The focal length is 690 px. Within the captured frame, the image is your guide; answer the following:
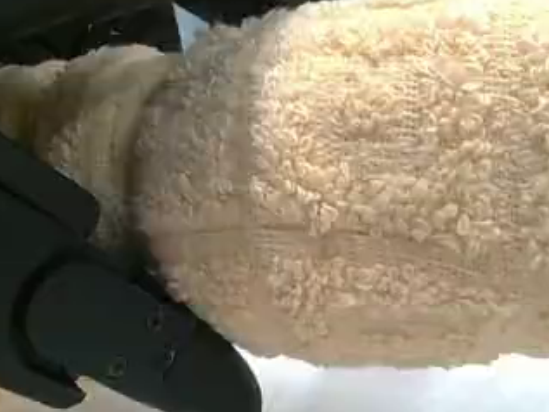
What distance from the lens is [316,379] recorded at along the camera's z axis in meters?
0.193

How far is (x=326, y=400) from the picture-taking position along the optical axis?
0.186 m

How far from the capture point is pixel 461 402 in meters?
0.180

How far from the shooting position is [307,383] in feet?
0.632

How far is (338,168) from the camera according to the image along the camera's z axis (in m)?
0.089

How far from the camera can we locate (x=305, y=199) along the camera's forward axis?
0.091 m
